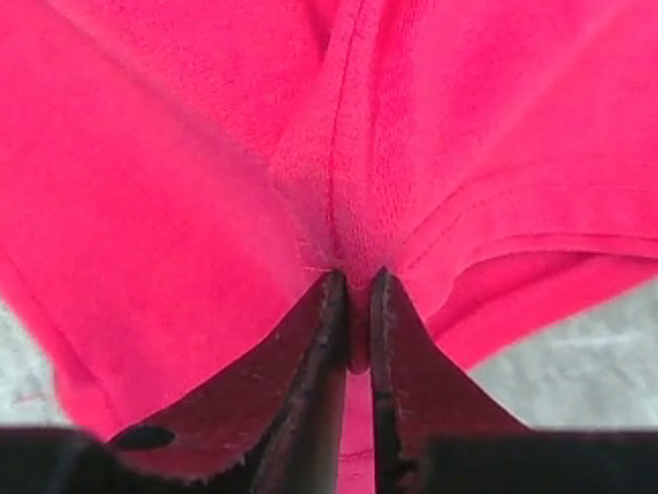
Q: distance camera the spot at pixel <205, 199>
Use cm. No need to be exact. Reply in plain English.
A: Its depth is about 19 cm.
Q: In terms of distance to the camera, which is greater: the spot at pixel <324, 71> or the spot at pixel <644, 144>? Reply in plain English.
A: The more distant is the spot at pixel <644, 144>.
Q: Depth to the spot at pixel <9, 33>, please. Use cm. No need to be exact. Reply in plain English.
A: Its depth is about 18 cm.
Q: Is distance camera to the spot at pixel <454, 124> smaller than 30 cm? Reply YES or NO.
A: YES
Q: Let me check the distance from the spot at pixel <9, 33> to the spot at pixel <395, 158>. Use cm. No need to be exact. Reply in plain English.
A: approx 9 cm
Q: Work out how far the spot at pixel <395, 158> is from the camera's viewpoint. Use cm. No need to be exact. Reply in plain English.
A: About 17 cm.
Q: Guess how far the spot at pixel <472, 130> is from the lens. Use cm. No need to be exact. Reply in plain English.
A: The depth is 17 cm.
